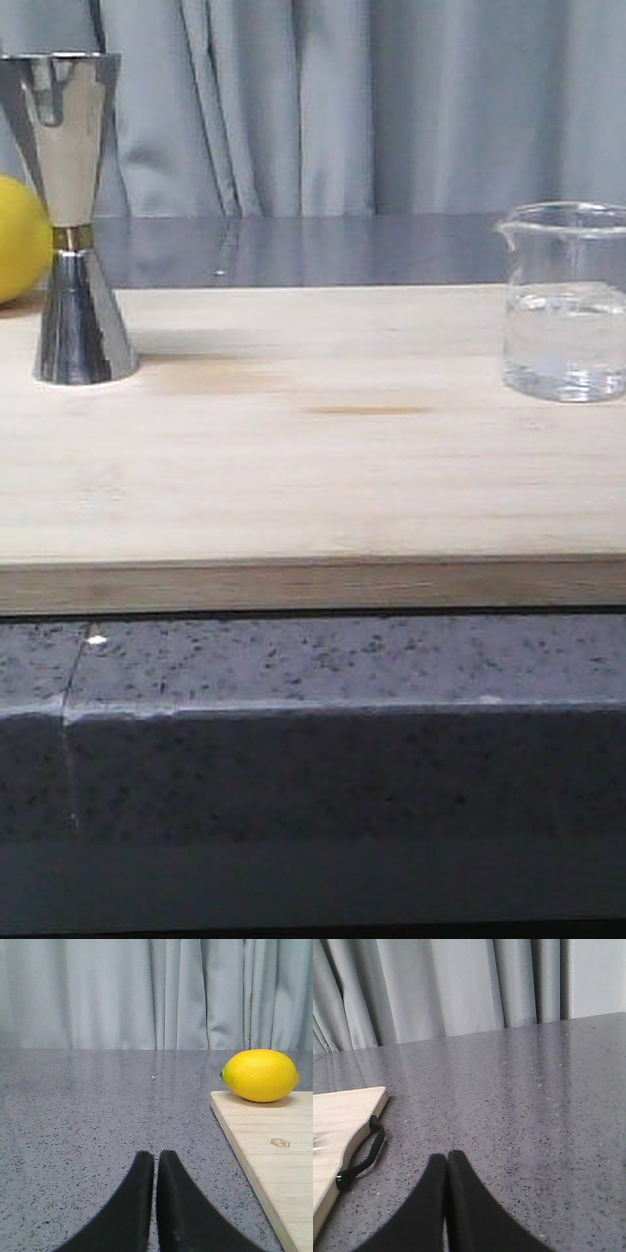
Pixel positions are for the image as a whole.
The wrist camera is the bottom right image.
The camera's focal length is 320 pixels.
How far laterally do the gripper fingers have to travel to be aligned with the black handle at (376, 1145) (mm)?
Around 69 millimeters to the left.

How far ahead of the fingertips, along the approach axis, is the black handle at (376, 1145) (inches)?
Approx. 6.7 inches.

